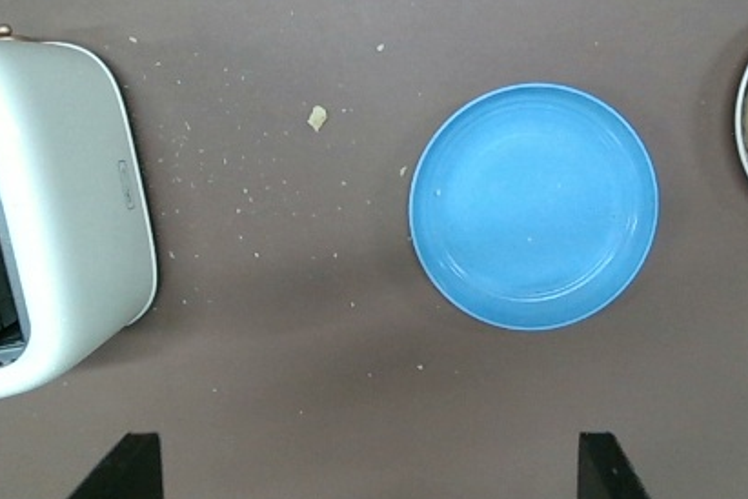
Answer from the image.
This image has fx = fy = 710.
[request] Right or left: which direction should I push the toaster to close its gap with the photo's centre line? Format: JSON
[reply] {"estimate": "right"}
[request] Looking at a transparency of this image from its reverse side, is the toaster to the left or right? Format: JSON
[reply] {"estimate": "right"}
